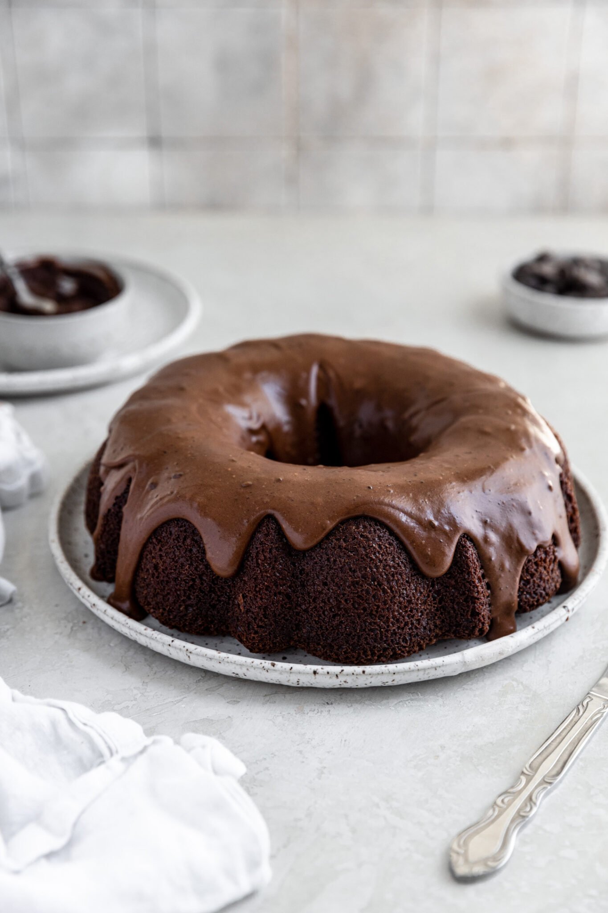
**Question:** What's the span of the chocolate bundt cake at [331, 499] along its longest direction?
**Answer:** 24.5 cm, roughly.

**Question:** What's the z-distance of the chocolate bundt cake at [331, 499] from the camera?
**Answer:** The chocolate bundt cake at [331, 499] sits about 71.5 cm away.

